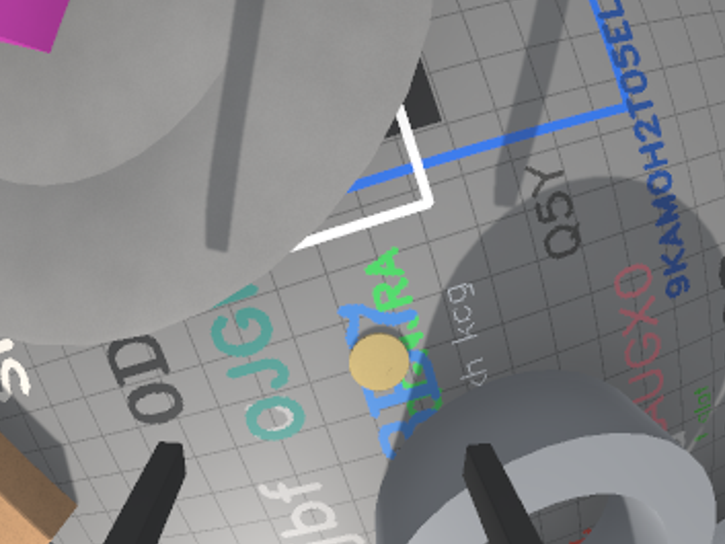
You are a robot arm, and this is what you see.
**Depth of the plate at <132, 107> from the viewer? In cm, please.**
15 cm

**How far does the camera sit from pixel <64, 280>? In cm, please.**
15 cm

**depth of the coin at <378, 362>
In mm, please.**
168 mm

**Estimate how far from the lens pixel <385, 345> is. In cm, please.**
17 cm

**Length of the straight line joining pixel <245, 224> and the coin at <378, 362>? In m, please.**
0.06 m

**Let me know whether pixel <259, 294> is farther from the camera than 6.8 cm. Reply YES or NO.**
YES

